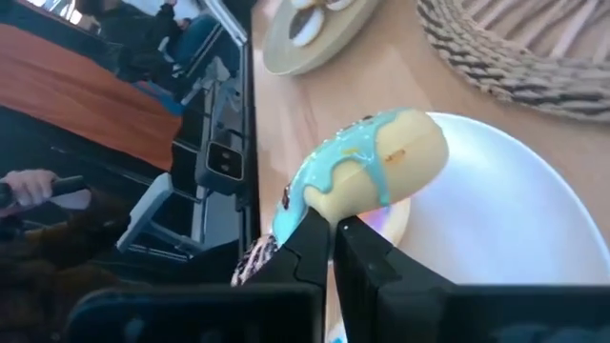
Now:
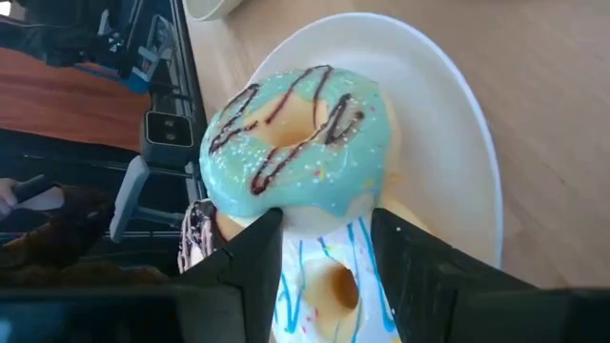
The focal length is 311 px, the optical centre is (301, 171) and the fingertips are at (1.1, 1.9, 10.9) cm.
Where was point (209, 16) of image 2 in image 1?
[285, 73]
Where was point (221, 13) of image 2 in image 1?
[294, 73]
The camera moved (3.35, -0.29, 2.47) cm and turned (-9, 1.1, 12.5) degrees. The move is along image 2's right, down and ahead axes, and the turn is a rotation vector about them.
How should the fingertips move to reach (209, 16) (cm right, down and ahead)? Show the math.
In image 1: (285, 73)
Lens distortion: small
Corrected for the turn = (285, 73) rotated by (9, -1.1, -12.5) degrees = (250, 23)
Disparity in x = 250 - 209 = 41 px
Pixels from centre = 250 - 301 = -51 px
Depth = (focal length · move right - pixels from centre · move ahead) / disparity = (311 · 3.35 - (-51) · 2.47) / 41 = (1041.85 - (-125.97)) / 41 = 1167.82 / 41 = 28.5 cm
Right of the camera ≈ -8.5 cm
Down from the camera ≈ -14.4 cm
Offset = (right, down, depth) - fingertips = (-8.5, -14.4, 28.5) - (1.1, 1.9, 10.9) = (-9.6, -16.3, 17.6) cm
Between the fingers? no
